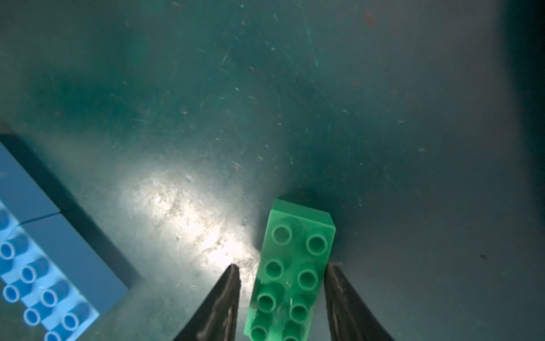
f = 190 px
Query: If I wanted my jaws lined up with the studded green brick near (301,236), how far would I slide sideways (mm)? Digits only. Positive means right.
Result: 12
